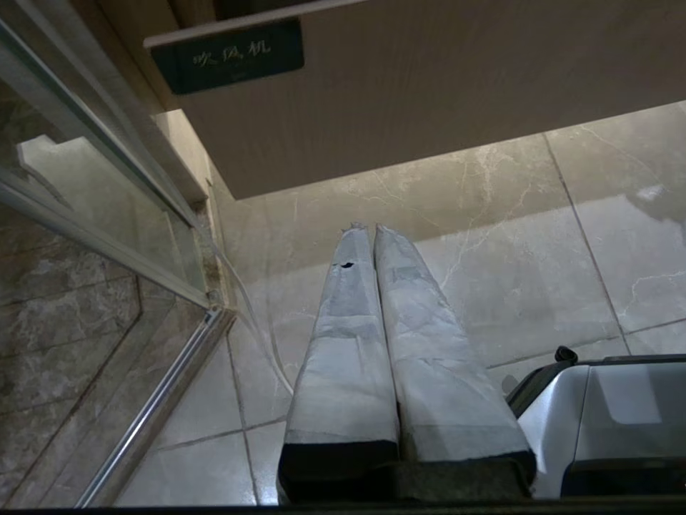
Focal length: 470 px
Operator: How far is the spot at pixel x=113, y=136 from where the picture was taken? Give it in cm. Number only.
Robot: 43.3
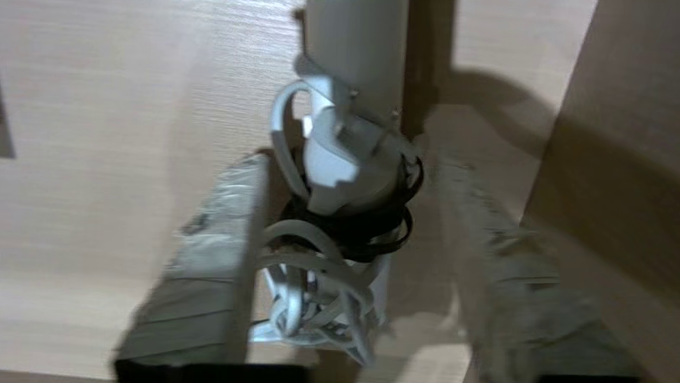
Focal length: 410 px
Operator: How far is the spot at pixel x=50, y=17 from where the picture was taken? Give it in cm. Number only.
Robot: 14.1
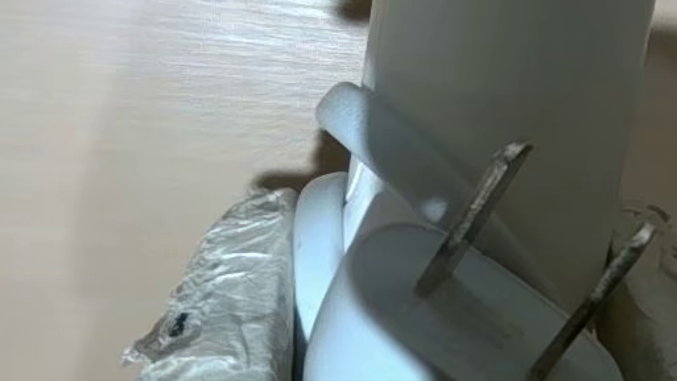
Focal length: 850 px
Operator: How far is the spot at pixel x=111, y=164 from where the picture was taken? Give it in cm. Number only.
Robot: 19.3
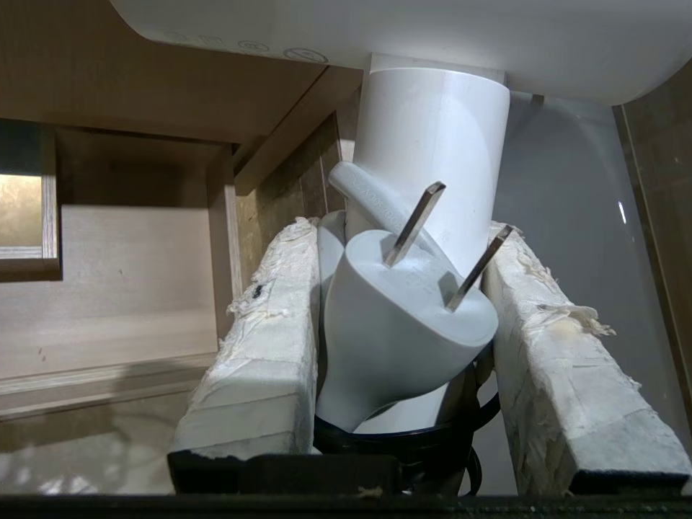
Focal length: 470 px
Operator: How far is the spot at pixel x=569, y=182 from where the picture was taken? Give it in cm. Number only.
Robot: 110.5
